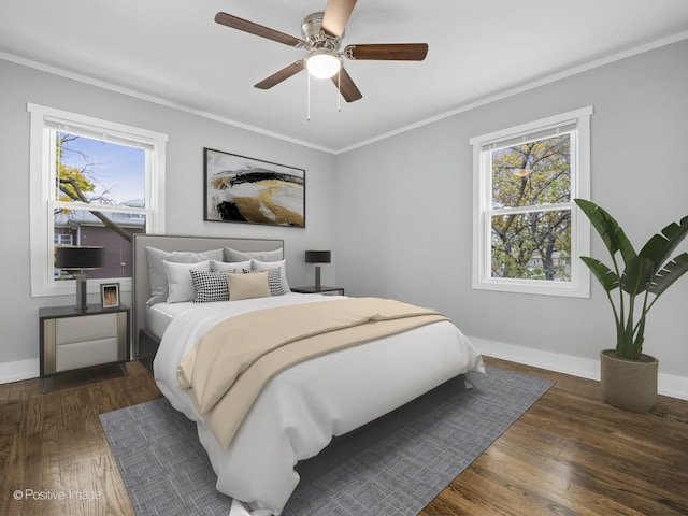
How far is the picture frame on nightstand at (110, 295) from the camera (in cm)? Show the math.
Edges: (109, 283), (109, 308)
Physical span ≈ 22.8 cm
Span in pixels = 308 − 283 = 25 px
Focal length ≈ 330 px
Depth = focal length × physical span ÷ span in pixels = 330 × 22.8 ÷ 25 = 301.0 cm
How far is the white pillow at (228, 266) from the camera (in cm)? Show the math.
Edges: (210, 266), (251, 266)
Physical span ≈ 41.2 cm
Span in pixels = 251 − 210 = 41 px
Depth = focal length × physical span ÷ span in pixels = 330 × 41.2 ÷ 41 = 331.6 cm
